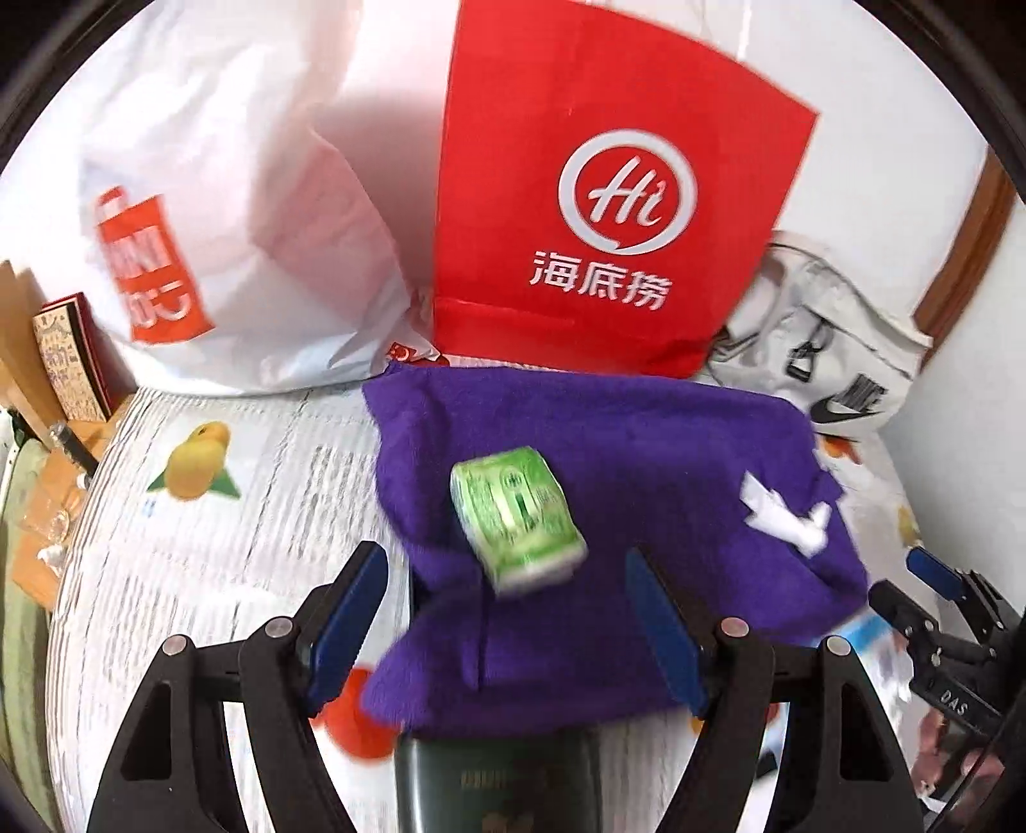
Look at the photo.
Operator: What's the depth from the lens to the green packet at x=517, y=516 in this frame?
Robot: Approximately 0.203 m.
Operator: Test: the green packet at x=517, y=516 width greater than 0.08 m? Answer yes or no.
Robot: No
